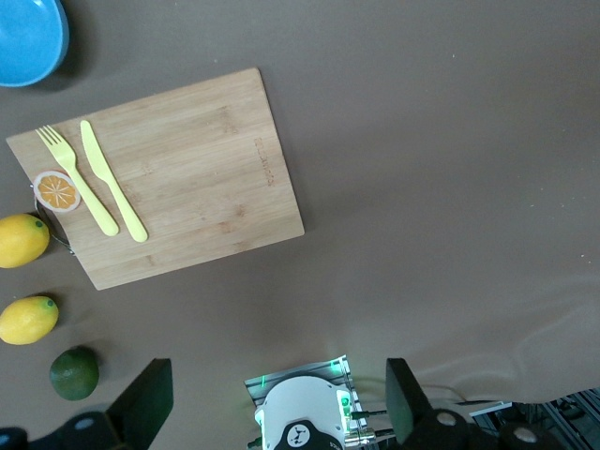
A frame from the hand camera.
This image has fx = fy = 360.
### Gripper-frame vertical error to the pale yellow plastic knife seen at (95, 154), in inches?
5 in up

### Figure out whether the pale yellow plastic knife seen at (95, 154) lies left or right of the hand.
Left

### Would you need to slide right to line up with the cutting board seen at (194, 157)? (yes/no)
No

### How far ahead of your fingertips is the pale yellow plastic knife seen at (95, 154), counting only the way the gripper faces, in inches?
12 in

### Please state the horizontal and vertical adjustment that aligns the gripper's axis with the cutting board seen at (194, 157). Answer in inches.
5 in left, 5 in up

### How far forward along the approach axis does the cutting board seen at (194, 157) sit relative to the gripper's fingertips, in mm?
329 mm

